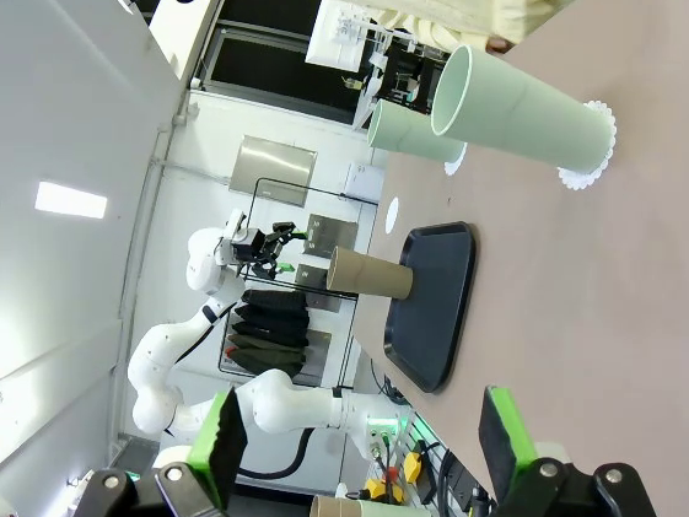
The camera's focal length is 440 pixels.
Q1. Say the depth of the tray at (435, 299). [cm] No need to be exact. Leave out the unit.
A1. 72

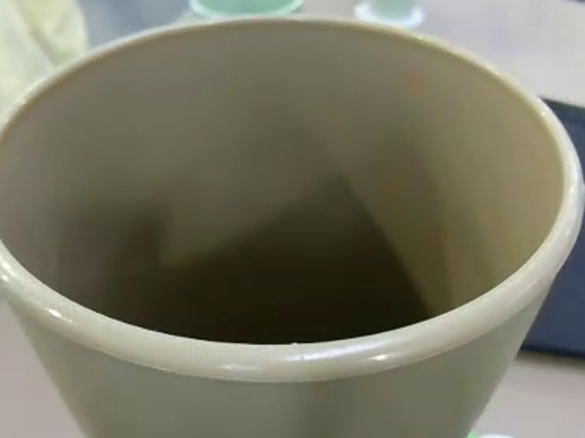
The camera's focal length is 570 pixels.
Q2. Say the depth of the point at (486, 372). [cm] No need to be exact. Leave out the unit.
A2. 7

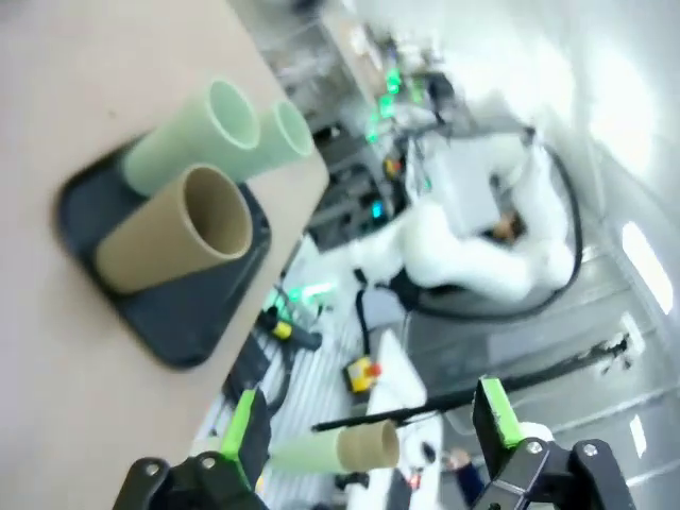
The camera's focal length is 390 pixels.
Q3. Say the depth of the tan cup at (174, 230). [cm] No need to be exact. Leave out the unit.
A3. 28

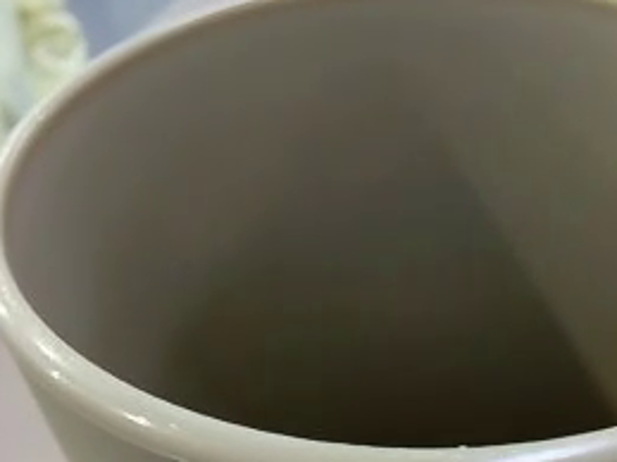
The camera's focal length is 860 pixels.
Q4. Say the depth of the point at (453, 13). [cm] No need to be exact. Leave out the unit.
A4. 11

